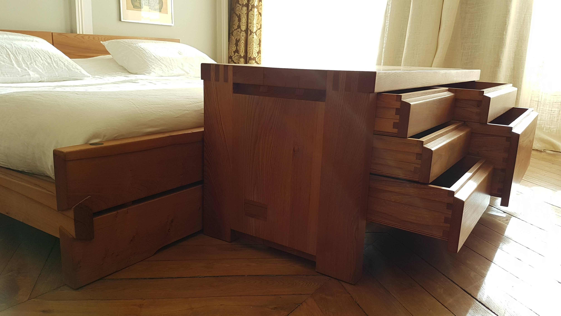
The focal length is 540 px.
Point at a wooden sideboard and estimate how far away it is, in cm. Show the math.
Pixel: (356, 156)
Endpoints: (206, 163), (531, 145)
Apparent size = sqrt((531 - 206)**2 + (163 - 145)**2) = 325 px
True size ~ 108.1 cm
Depth = focal length * true size / apparent size = 540 * 108.1 / 325 = 179.6 cm
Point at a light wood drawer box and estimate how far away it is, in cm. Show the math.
Pixel: (435, 202)
Endpoints: (367, 211), (488, 194)
Apparent size = sqrt((488 - 367)**2 + (211 - 194)**2) = 122 px
True size ~ 37.3 cm
Depth = focal length * true size / apparent size = 540 * 37.3 / 122 = 165.1 cm
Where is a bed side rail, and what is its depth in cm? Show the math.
Pixel: (127, 168)
Endpoints: (55, 184), (202, 152)
Apparent size = sqrt((202 - 55)**2 + (184 - 152)**2) = 150 px
True size ~ 48.5 cm
Depth = focal length * true size / apparent size = 540 * 48.5 / 150 = 174.6 cm
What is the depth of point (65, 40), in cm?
353.7
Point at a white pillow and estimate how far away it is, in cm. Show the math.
Pixel: (157, 57)
Endpoints: (101, 42), (215, 62)
Apparent size = sqrt((215 - 101)**2 + (62 - 42)**2) = 116 px
True size ~ 73.9 cm
Depth = focal length * true size / apparent size = 540 * 73.9 / 116 = 344.0 cm
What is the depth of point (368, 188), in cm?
168.4
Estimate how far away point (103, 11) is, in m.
3.863
